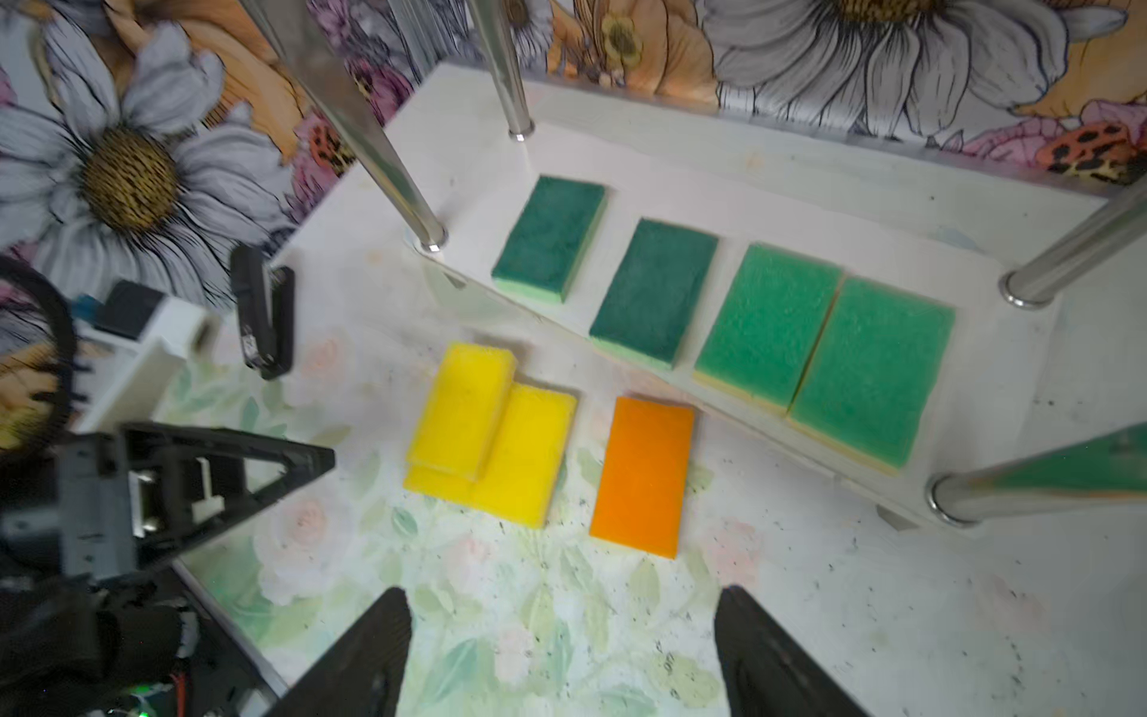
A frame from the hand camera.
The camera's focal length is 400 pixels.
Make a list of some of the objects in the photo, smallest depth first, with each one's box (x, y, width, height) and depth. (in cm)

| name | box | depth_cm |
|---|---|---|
| white shelf | [434, 122, 623, 400] | 26.3 |
| green sponge | [789, 277, 166, 196] | 26.4 |
| green sponge | [695, 245, 148, 167] | 28.7 |
| green sponge | [589, 219, 128, 150] | 31.4 |
| orange sponge | [590, 397, 105, 162] | 33.0 |
| yellow sponge | [470, 383, 106, 146] | 35.2 |
| green sponge | [492, 176, 113, 127] | 35.3 |
| yellow sponge | [407, 343, 109, 138] | 36.0 |
| yellow sponge | [403, 466, 73, 40] | 36.6 |
| black stapler | [230, 244, 65, 136] | 48.2 |

